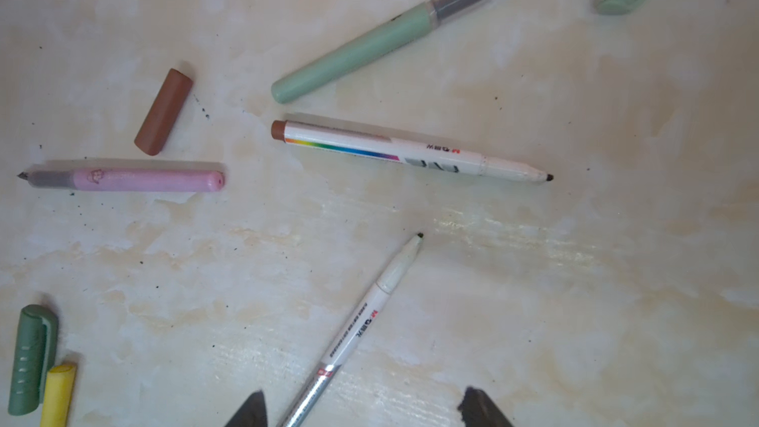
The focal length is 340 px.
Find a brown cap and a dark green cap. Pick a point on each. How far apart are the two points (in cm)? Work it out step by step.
Brown cap: pixel (163, 111), depth ≈ 17.1 cm
Dark green cap: pixel (31, 360), depth ≈ 19.0 cm
Difference in the image plane ≈ 15.3 cm
Depth difference = 19.0 - 17.1 = 1.9 cm
Total distance = √(difference in the image plane² + depth difference²) = √(15.3² + 1.9²) = 15.4 cm
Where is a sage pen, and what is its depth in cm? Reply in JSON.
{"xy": [358, 54], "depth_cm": 15.7}
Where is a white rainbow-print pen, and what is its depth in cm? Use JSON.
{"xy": [400, 151], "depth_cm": 15.5}
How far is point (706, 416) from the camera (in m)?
0.150
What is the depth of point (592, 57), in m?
0.150
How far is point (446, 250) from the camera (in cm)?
16.3
